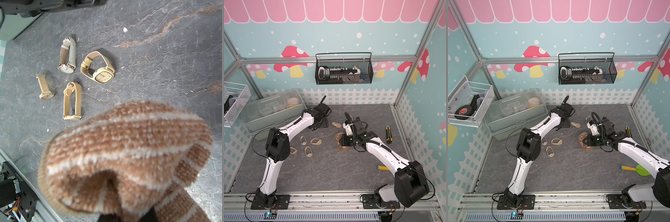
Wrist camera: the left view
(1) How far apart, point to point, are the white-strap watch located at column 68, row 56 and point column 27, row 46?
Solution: 21.7 centimeters
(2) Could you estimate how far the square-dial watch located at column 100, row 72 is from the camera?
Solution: 25.7 centimeters
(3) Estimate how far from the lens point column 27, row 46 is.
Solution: 47.9 centimeters
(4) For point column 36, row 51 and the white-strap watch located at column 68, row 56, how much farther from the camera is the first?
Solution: 9.9 centimeters
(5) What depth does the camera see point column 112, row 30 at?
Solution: 28.4 centimeters
